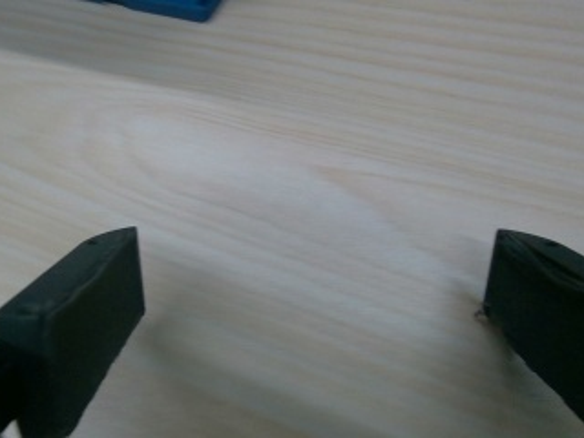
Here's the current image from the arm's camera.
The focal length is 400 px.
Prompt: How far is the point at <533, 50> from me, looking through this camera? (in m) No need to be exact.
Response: 0.15 m

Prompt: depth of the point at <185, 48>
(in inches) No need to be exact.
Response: 6 in

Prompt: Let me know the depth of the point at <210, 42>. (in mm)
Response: 155 mm

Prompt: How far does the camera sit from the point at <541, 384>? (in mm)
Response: 98 mm

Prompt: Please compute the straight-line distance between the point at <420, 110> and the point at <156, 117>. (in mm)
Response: 92 mm

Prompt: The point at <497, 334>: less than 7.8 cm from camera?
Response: nope

